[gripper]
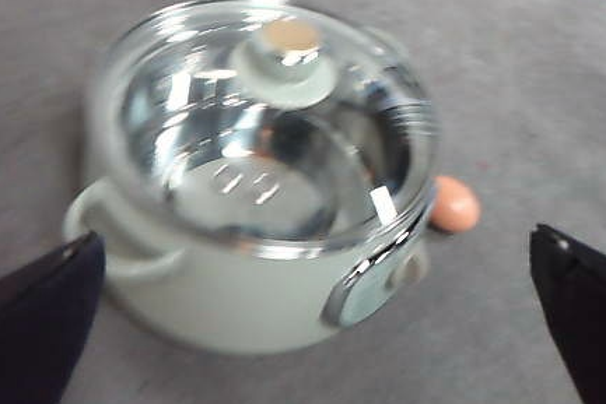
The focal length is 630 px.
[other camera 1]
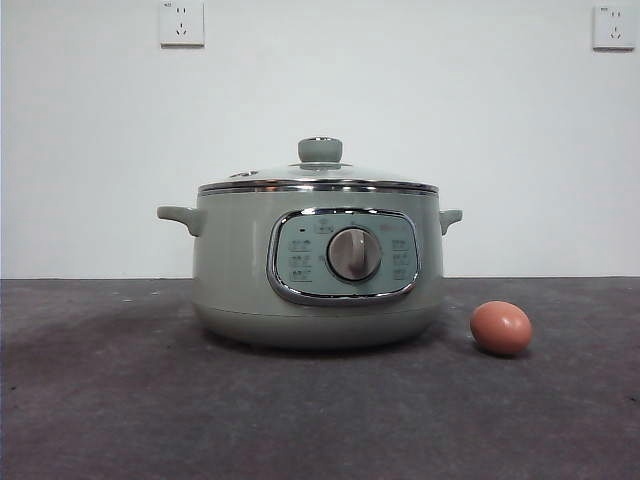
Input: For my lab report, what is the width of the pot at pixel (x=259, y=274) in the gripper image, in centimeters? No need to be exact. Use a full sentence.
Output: The pot at pixel (x=259, y=274) in the gripper image is approximately 22 centimetres in width.
